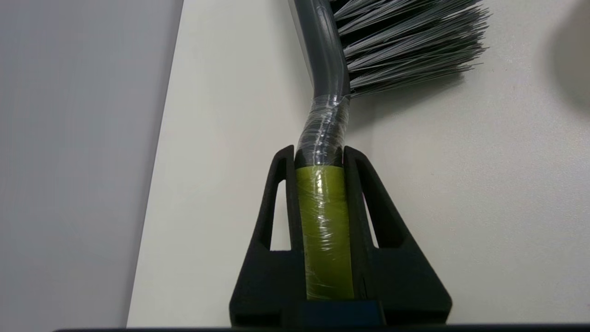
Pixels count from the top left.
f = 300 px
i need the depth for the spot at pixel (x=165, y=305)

It's 21.7 cm away.

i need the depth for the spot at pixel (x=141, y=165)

It's 24.6 cm away.

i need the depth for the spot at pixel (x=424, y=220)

It's 14.7 cm away.

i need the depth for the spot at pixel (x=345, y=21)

It's 13.6 cm away.

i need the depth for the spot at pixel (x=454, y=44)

It's 12.5 cm away.

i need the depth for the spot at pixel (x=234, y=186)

It's 20.7 cm away.

